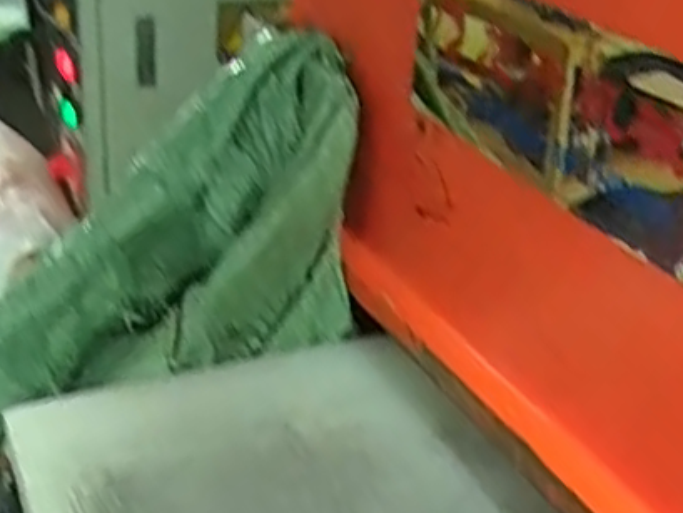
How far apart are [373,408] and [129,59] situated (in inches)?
42.92

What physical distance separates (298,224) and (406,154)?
0.309ft

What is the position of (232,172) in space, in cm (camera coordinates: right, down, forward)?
(-8.8, -6.8, 81.6)

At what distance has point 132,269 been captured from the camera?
81.8cm

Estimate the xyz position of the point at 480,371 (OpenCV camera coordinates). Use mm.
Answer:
(90, 75, 648)

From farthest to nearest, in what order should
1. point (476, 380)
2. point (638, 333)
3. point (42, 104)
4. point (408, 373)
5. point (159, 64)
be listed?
1. point (42, 104)
2. point (159, 64)
3. point (408, 373)
4. point (476, 380)
5. point (638, 333)

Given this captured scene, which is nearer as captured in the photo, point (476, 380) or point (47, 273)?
point (476, 380)

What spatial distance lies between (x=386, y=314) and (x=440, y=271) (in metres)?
0.07

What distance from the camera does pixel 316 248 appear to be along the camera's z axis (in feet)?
2.46

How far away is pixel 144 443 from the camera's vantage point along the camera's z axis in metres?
0.68

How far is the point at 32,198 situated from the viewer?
1139mm

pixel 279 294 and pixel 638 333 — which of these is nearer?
pixel 638 333

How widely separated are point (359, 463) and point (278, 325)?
0.513 ft

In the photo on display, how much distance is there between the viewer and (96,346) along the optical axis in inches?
31.30

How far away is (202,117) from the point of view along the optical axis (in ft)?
2.52

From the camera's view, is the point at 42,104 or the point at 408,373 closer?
the point at 408,373

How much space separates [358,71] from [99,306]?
274mm

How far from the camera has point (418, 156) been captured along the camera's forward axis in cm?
71.3

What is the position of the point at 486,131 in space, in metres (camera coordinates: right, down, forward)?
(0.146, -0.126, 0.999)

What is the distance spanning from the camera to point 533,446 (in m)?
0.59

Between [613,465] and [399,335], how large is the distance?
0.758 feet

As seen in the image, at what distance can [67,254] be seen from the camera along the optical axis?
2.622 feet

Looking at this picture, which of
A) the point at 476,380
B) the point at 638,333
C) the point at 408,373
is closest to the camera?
the point at 638,333
